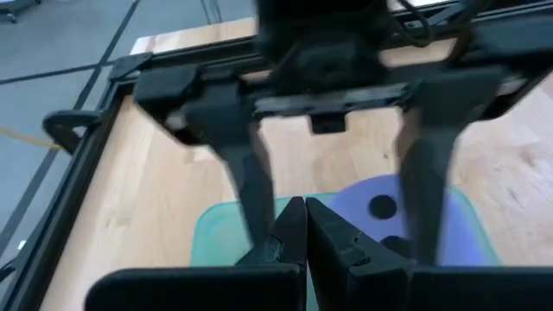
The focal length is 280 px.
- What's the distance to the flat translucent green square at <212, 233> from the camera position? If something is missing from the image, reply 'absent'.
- 7 inches or so.
